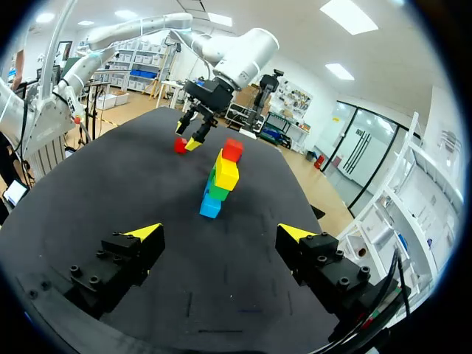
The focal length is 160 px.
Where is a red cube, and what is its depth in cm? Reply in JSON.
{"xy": [233, 147], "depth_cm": 27.8}
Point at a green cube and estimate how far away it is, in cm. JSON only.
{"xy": [218, 193], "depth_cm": 26.8}
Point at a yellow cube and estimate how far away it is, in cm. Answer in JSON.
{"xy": [226, 178], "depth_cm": 25.0}
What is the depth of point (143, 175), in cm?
29.1
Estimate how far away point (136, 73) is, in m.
3.269
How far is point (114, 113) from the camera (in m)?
2.114
